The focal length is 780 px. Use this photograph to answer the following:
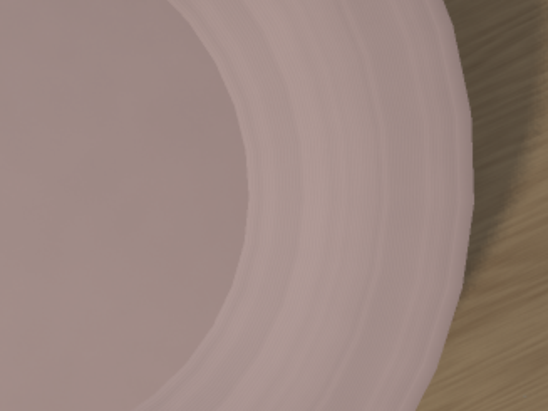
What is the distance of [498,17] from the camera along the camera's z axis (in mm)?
204

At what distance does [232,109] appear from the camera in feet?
0.623

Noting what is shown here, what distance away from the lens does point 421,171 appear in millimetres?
184

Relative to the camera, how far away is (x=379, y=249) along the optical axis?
0.187m
